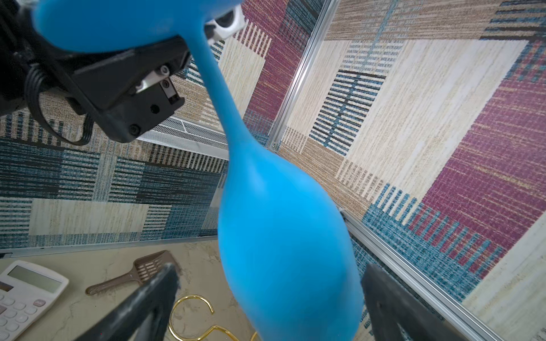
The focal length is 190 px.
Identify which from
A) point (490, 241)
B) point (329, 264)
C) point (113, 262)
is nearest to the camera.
point (329, 264)

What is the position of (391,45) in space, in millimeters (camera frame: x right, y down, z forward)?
(310, -295, 490)

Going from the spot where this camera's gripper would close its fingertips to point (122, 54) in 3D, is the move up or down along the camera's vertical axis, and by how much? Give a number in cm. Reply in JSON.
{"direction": "up", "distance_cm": 10.3}

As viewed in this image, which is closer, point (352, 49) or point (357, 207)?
point (357, 207)

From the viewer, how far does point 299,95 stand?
72.5cm

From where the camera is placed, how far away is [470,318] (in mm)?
309

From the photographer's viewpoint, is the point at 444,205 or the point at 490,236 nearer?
the point at 490,236

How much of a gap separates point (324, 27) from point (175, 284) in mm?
806

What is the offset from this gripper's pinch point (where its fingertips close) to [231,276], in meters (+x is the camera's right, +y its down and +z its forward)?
(-0.018, 0.001, 0.004)

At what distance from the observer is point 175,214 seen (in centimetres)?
71.1

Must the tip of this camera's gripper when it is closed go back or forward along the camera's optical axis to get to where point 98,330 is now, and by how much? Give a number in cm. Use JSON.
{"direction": "back", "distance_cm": 3.6}

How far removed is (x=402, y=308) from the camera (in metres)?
0.07

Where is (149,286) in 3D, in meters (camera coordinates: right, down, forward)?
(-0.048, 0.045, 0.077)

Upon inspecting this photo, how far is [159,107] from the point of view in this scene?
152 mm

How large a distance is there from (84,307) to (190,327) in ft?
0.76

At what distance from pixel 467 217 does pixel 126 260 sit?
2.681 feet

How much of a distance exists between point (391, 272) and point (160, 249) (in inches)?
26.17

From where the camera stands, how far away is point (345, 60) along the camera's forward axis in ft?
1.94

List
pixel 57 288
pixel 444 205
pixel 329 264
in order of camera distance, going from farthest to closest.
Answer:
pixel 57 288 > pixel 444 205 > pixel 329 264

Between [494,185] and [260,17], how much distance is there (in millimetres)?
656

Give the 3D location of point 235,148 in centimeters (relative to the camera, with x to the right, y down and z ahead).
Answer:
(-1.6, -0.9, 9.0)

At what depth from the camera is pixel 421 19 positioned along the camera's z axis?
0.44 m

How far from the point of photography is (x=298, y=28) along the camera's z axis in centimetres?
64.7

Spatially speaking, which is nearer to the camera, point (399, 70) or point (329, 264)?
point (329, 264)

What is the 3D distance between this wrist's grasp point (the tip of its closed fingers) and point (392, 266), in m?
0.42

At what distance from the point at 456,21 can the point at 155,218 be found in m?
0.95

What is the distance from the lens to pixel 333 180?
0.57 meters
